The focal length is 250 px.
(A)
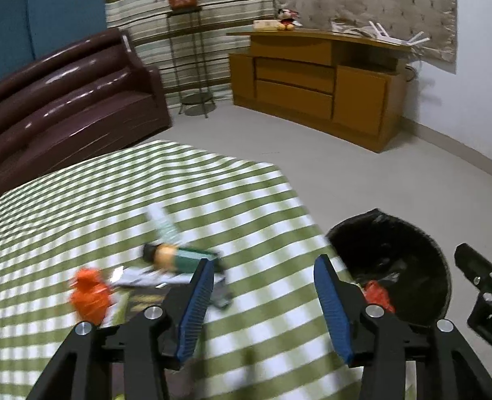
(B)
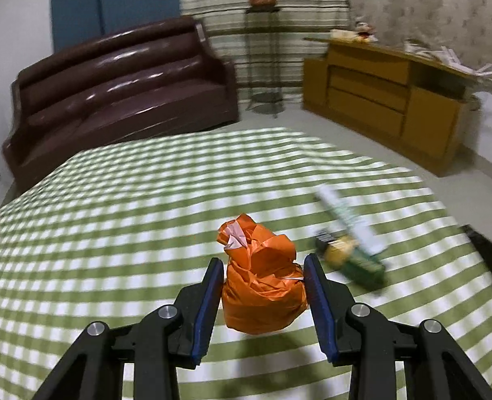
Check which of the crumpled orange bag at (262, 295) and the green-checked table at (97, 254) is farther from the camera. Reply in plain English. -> Between the crumpled orange bag at (262, 295) and the green-checked table at (97, 254), the greater distance from the camera belongs to the green-checked table.
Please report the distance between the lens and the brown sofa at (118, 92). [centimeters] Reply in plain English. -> The photo places the brown sofa at (118, 92) at a depth of 157.5 cm.
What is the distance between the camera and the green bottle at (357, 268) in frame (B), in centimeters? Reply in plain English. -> The green bottle at (357, 268) in frame (B) appears at a camera distance of 17.8 cm.
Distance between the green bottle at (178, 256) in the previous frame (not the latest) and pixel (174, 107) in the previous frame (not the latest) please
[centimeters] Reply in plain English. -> A string stretched from the green bottle at (178, 256) in the previous frame (not the latest) to pixel (174, 107) in the previous frame (not the latest) would measure 207.9 cm.
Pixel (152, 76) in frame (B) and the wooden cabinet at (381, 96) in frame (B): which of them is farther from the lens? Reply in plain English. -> When pixel (152, 76) in frame (B) and the wooden cabinet at (381, 96) in frame (B) are compared by camera distance, the farther is pixel (152, 76) in frame (B).
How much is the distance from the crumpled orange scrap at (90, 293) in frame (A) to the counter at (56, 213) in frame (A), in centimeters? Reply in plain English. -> The direct distance between the crumpled orange scrap at (90, 293) in frame (A) and the counter at (56, 213) in frame (A) works out to 21.6 cm.
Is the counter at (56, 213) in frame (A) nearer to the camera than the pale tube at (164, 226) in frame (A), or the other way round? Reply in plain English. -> In the depth comparison of the pale tube at (164, 226) in frame (A) and the counter at (56, 213) in frame (A), the closer one is the pale tube.
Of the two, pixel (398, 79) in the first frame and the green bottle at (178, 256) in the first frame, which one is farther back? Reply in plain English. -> Of pixel (398, 79) in the first frame and the green bottle at (178, 256) in the first frame, the more distant from the viewpoint is pixel (398, 79) in the first frame.
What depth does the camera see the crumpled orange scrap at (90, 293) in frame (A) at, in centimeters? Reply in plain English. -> The crumpled orange scrap at (90, 293) in frame (A) appears at a camera distance of 15.7 cm.
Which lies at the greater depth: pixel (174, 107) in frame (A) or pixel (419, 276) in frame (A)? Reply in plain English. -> Checking pixel (174, 107) in frame (A) against pixel (419, 276) in frame (A), the farther from the camera turns out to be pixel (174, 107) in frame (A).
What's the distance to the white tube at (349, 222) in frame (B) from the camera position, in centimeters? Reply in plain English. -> The z-distance from the camera to the white tube at (349, 222) in frame (B) is 22.0 cm.
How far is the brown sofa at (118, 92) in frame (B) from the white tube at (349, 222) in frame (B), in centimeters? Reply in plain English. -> The straight-line distance between the brown sofa at (118, 92) in frame (B) and the white tube at (349, 222) in frame (B) is 191.2 cm.
